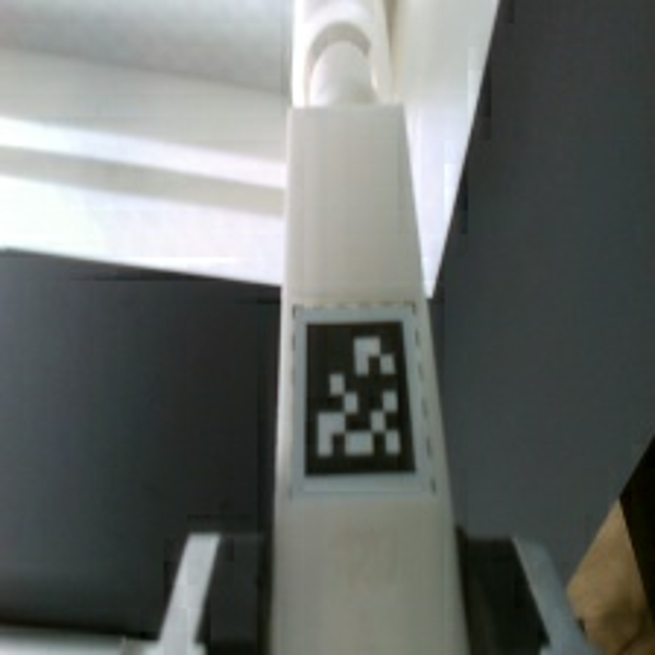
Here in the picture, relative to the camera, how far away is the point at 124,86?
0.568ft

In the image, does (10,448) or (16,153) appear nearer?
(16,153)

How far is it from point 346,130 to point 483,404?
0.20 m

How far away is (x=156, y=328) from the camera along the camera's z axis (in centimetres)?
24.3

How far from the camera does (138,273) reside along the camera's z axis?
0.23 metres

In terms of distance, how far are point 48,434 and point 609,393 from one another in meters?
0.33

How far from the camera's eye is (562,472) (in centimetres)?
30.0

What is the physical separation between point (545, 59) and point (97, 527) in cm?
31.8

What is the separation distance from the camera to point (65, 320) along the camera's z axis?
0.24 m

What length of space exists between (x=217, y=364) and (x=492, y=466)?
176 mm

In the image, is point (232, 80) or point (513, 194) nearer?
point (232, 80)

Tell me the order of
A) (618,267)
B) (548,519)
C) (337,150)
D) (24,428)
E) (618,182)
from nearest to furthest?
(337,150) → (618,182) → (618,267) → (24,428) → (548,519)

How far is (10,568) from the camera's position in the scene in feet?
1.15

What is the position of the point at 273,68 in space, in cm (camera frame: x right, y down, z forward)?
(-2.3, -5.5, 17.9)

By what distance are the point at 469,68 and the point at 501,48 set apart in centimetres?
3.7

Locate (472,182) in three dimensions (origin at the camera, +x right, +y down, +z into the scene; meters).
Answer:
(0.062, -0.035, 0.206)

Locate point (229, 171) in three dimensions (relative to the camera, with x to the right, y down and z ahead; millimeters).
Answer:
(-38, -31, 171)

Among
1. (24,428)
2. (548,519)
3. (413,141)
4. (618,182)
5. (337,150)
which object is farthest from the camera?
(548,519)

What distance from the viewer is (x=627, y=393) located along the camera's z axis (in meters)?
0.27

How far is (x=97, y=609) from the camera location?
1.245ft

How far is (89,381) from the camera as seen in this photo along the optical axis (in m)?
0.26

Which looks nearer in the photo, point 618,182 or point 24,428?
point 618,182

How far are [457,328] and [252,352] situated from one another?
11.0 centimetres
